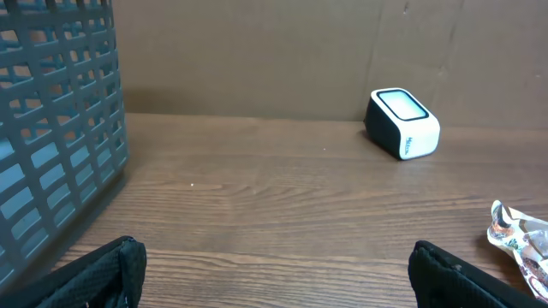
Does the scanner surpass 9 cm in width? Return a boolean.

True

